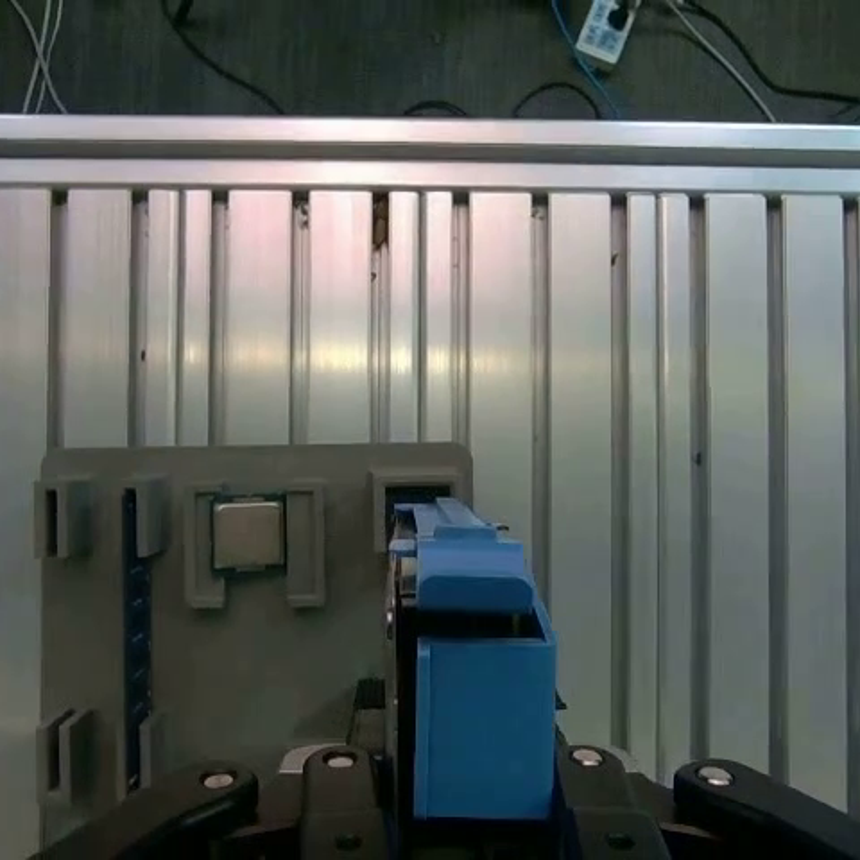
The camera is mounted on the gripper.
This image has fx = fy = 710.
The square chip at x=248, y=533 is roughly 3.2 cm across.
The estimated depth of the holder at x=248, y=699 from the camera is 33.8 cm.
